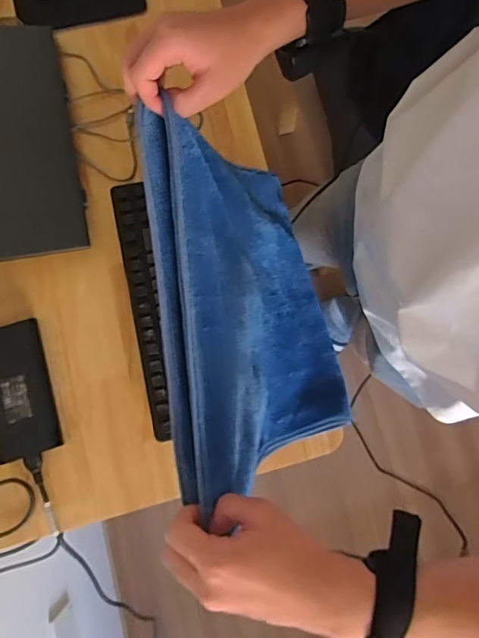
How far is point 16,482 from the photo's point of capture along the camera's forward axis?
71.6 centimetres

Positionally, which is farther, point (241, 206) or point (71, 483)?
point (71, 483)

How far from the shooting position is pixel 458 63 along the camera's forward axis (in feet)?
1.235

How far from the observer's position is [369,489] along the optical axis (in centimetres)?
143.1

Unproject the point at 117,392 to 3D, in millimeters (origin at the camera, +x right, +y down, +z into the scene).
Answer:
(-168, 92, 731)

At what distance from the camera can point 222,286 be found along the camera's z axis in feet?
1.602

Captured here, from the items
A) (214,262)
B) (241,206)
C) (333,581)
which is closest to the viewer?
(333,581)

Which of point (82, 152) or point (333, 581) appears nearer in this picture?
point (333, 581)

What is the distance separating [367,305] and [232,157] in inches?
14.71

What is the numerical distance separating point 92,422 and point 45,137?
1.401 feet

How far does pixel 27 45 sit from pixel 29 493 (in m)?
0.654

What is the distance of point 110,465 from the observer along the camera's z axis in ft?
2.376

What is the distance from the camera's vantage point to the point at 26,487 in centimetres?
71.6

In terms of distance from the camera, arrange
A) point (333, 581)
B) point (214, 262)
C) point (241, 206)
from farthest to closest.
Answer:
point (241, 206)
point (214, 262)
point (333, 581)

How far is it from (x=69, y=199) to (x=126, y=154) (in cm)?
11.0

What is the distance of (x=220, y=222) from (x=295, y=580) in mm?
307

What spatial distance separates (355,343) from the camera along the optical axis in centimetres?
96.2

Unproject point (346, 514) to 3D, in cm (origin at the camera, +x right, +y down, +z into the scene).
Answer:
(30.4, 51.1, 140.7)

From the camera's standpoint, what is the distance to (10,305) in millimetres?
750

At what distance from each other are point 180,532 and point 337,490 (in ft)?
3.683

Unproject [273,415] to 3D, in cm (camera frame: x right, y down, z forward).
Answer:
(4.8, 11.4, 65.3)

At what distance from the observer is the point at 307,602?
0.378 metres

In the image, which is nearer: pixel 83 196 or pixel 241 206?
pixel 241 206
